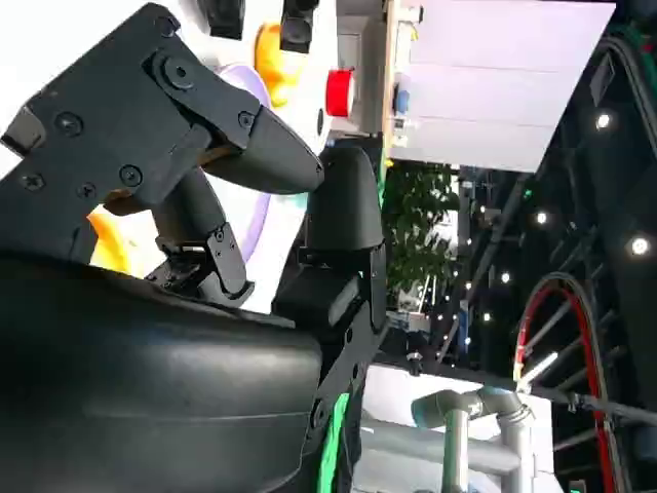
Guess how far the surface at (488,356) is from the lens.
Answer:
5216 mm
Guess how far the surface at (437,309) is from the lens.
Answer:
4930 mm
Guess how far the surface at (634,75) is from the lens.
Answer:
2841 mm
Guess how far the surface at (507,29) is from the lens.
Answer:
1988 mm
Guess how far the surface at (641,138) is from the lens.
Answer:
3012 mm
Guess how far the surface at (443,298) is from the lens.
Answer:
4900 mm
